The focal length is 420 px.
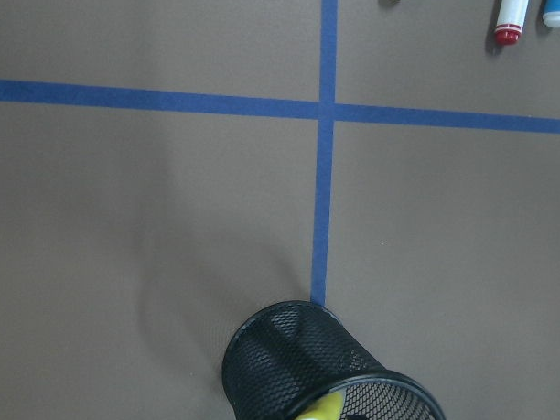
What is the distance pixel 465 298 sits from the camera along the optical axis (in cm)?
29.4

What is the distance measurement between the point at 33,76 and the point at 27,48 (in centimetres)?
1.3

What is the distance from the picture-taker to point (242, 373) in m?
0.22

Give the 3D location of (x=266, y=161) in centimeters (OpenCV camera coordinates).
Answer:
(-0.8, -2.8, 24.2)

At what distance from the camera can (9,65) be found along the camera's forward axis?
0.659 feet

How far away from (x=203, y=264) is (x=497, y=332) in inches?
8.66

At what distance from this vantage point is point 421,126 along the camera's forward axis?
10.50 inches

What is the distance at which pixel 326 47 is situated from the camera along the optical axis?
0.24 meters

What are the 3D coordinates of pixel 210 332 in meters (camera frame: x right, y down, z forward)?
(-0.040, 0.071, 0.246)

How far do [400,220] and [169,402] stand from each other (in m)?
0.18

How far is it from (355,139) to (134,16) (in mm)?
137

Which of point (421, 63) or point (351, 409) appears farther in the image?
point (421, 63)

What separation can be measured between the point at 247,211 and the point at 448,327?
0.544 feet

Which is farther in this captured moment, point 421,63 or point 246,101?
point 421,63

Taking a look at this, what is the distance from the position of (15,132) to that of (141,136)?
0.06 metres

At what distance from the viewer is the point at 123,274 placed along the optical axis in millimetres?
229

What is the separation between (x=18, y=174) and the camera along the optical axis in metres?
0.21

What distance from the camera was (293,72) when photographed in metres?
0.24

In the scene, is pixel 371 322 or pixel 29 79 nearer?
pixel 29 79

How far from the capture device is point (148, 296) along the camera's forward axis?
9.20 inches

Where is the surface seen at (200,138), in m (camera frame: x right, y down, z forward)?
(-0.043, -0.039, 0.230)

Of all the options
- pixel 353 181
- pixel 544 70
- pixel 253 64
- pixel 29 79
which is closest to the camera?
pixel 29 79

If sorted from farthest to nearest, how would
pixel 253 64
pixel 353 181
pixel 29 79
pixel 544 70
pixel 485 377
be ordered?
pixel 485 377 → pixel 544 70 → pixel 353 181 → pixel 253 64 → pixel 29 79
